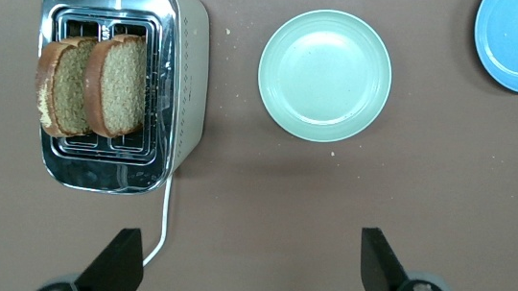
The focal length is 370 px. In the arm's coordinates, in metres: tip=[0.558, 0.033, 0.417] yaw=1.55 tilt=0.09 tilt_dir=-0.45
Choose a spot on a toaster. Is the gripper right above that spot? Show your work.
Toaster: at (102, 2)
Spot straight below the gripper: (279, 90)
Gap right in the image ≈ -0.181 m
Gap up in the image ≈ 0.122 m
Image right, in the arm's axes = (cos(yaw), sin(yaw)) = (cos(1.55), sin(1.55)) = (0.021, 1.000)
Image up, in the arm's axes = (-sin(yaw), cos(yaw)) = (-1.000, 0.021)
Move = gap right × image right + gap up × image up = -0.181 × (0.021, 1.000) + 0.122 × (-1.000, 0.021) = (-0.126, -0.178) m
Target = tip + move = (0.558, 0.033) + (-0.126, -0.178) = (0.432, -0.145) m
Length of the move = √((-0.126)² + (-0.178)²) = 0.218 m
Lined up (within 0.02 m)? 0.218 ≥ 0.02, so no
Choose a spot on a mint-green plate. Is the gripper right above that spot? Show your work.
Mint-green plate: at (325, 72)
Spot straight below the gripper: (279, 90)
Gap right in the image ≈ 0.070 m
Gap up in the image ≈ 0.025 m
Image right, in the arm's axes = (cos(yaw), sin(yaw)) = (cos(1.55), sin(1.55)) = (0.021, 1.000)
Image up, in the arm's axes = (-sin(yaw), cos(yaw)) = (-1.000, 0.021)
Move = gap right × image right + gap up × image up = 0.070 × (0.021, 1.000) + 0.025 × (-1.000, 0.021) = (-0.024, 0.071) m
Target = tip + move = (0.558, 0.033) + (-0.024, 0.071) = (0.534, 0.104) m
Length of the move = √((-0.024)² + 0.071²) = 0.075 m
Lined up (within 0.02 m)? 0.075 ≥ 0.02, so no
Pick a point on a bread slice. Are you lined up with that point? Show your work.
Bread slice: at (63, 60)
Spot straight below the gripper: (279, 90)
Gap right in the image ≈ -0.208 m
Gap up in the image ≈ 0.065 m
Image right, in the arm's axes = (cos(yaw), sin(yaw)) = (cos(1.55), sin(1.55)) = (0.021, 1.000)
Image up, in the arm's axes = (-sin(yaw), cos(yaw)) = (-1.000, 0.021)
Move = gap right × image right + gap up × image up = -0.208 × (0.021, 1.000) + 0.065 × (-1.000, 0.021) = (-0.069, -0.207) m
Target = tip + move = (0.558, 0.033) + (-0.069, -0.207) = (0.489, -0.174) m
Length of the move = √((-0.069)² + (-0.207)²) = 0.218 m
Lined up (within 0.02 m)? 0.218 ≥ 0.02, so no
